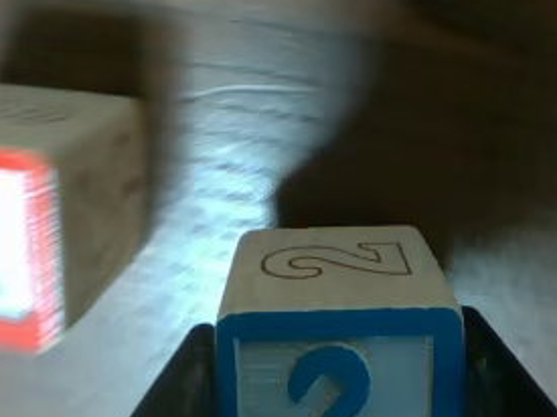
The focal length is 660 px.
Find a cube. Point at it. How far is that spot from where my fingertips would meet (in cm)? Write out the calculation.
Where the fingertips would meet: at (316, 378), depth ~ 9.5 cm
Cube: at (339, 324), depth ~ 7.4 cm
Ahead = object depth - fingertip depth = 7.4 - 9.5 = -2.1 cm
Right of the fingertips ~ 0.3 cm
Down from the fingertips ~ -1.4 cm
Straight-line distance = sqrt(ahead**2 + right**2 + down**2) = sqrt((-2.1)**2 + 0.3**2 + (-1.4)**2) = 2.5 cm
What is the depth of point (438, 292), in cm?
7.9
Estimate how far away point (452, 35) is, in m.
0.10
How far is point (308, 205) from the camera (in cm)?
11.0
